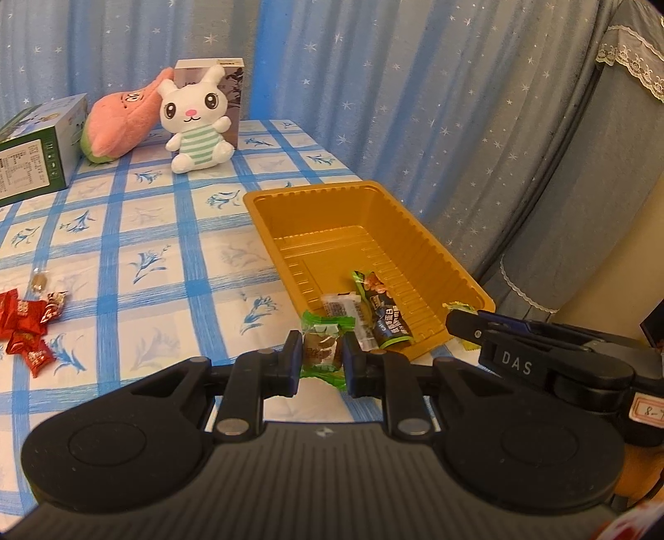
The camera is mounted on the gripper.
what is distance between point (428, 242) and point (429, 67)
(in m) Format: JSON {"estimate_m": 0.688}
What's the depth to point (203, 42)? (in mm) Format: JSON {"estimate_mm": 554}
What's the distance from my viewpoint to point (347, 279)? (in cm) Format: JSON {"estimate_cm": 40.2}
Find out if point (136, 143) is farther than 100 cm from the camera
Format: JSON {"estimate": false}
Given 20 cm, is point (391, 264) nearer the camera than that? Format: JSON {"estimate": false}
